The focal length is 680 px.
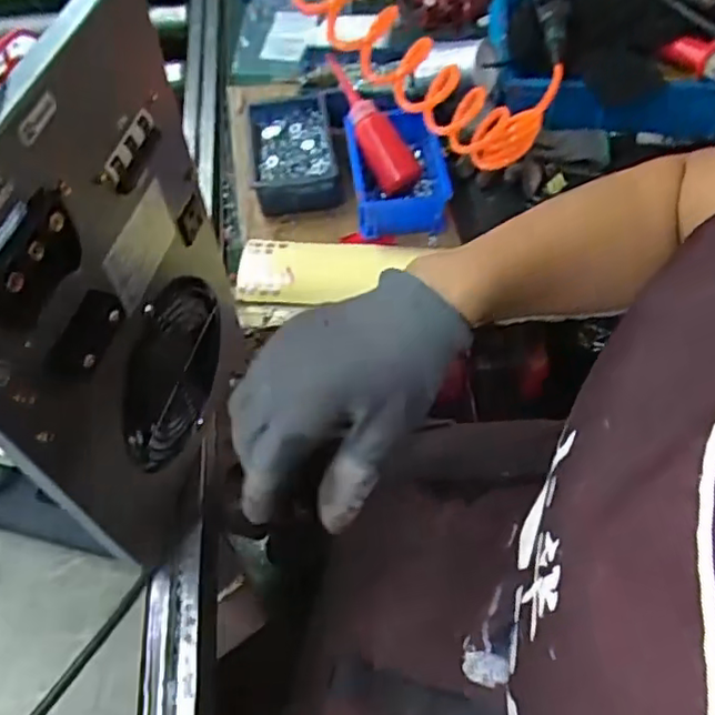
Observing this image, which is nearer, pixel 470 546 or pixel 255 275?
pixel 470 546

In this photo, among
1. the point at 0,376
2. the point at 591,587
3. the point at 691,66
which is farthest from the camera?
the point at 691,66

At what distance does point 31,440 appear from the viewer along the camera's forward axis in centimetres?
35.3

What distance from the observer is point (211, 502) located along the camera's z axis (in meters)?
0.656

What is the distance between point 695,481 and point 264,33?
108.8 centimetres

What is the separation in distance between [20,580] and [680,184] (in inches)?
22.80

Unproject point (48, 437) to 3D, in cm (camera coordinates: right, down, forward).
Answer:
(-16.3, 4.3, 36.1)

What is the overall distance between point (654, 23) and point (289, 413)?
0.736 m

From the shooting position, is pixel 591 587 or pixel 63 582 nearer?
pixel 591 587

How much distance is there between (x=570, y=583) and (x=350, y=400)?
0.127m

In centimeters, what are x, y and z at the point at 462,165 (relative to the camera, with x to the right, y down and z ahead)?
(12.0, -22.0, 78.4)

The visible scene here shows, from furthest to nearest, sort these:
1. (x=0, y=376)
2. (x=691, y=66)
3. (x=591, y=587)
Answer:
1. (x=691, y=66)
2. (x=0, y=376)
3. (x=591, y=587)

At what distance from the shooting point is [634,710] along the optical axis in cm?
19.8

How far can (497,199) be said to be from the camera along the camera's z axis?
30.89 inches

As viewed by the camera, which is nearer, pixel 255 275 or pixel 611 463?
pixel 611 463

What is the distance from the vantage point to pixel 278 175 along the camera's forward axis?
752 mm

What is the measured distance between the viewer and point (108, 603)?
1.856 ft

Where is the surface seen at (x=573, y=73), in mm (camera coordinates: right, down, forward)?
(241, -316, 761)

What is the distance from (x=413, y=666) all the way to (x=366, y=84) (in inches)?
26.95

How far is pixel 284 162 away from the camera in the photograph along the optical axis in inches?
30.25

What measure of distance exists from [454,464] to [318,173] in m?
0.389

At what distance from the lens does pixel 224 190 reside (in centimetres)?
78.8

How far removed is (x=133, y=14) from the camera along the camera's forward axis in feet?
1.200
